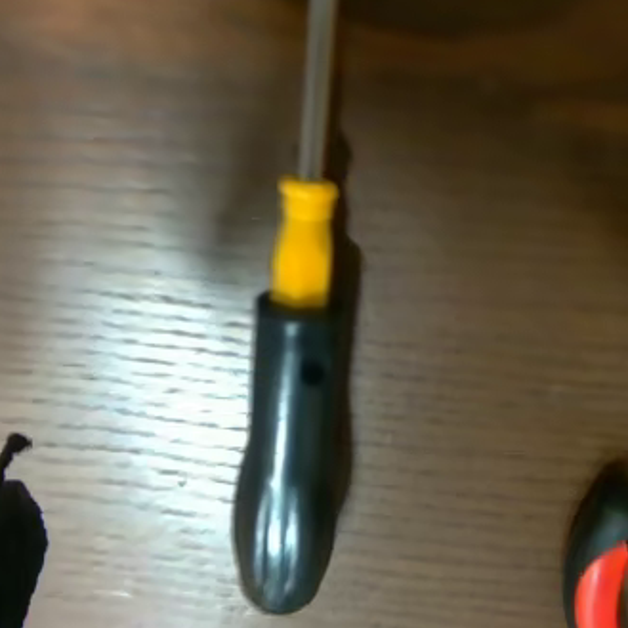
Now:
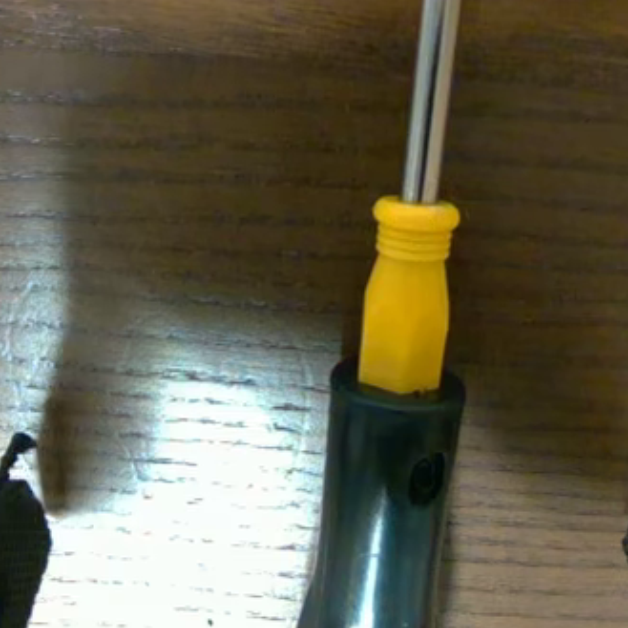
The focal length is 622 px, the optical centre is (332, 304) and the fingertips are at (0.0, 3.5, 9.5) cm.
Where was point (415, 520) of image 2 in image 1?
[309, 394]
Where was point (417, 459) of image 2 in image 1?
[308, 357]
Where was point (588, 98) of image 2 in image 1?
[432, 115]
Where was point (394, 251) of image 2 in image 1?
[293, 214]
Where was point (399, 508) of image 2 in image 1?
[298, 388]
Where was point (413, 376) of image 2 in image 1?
[307, 300]
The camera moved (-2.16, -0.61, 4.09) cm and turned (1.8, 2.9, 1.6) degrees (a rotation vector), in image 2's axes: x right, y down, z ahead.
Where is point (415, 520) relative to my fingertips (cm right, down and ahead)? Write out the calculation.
Same point in image 1: (309, 394)
Lens distortion: small
Without the rotation = (309, 394) rotated by (-1.8, -2.9, -1.6) degrees = (280, 415)
Parallax in x = 280 - 415 = -135 px
Pixels from centre = 280 - 332 = -52 px
Depth = (focal length × move right - pixels from centre × move ahead) / parallax = (622 × (-2.16) - (-52) × 4.09) / (-135) = (-1343.52 - (-212.68)) / (-135) = -1130.84 / (-135) = 8.4 cm
Right of the camera = (x - centre x) × depth / focal length = (415 - 332) × 8.4 / 622 = 1.1 cm
Down from the camera = (y - centre y) × depth / focal length = (520 - 304) × 8.4 / 622 = 2.9 cm
From the fingertips = (right, down, depth) - fingertips = (1.1, 2.9, 8.4) - (0.0, 3.5, 9.5) = (1.1, -0.6, -1.1) cm
If I closed now, would that point be between the fingertips? yes
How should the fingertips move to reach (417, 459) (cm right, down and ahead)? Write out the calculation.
Same point in image 1: (308, 357)
Lens distortion: small
Without the rotation = (308, 357) rotated by (-1.8, -2.9, -1.6) degrees = (278, 378)
Parallax in x = 278 - 417 = -139 px
Pixels from centre = 278 - 332 = -54 px
Depth = (focal length × move right - pixels from centre × move ahead) / parallax = (622 × (-2.16) - (-54) × 4.09) / (-139) = (-1343.52 - (-220.86)) / (-139) = -1122.66 / (-139) = 8.1 cm
Right of the camera = (x - centre x) × depth / focal length = (417 - 332) × 8.1 / 622 = 1.1 cm
Down from the camera = (y - centre y) × depth / focal length = (459 - 304) × 8.1 / 622 = 2.0 cm
From the fingertips = (right, down, depth) - fingertips = (1.1, 2.0, 8.1) - (0.0, 3.5, 9.5) = (1.1, -1.5, -1.4) cm
If I closed now, would that point be between the fingertips? no
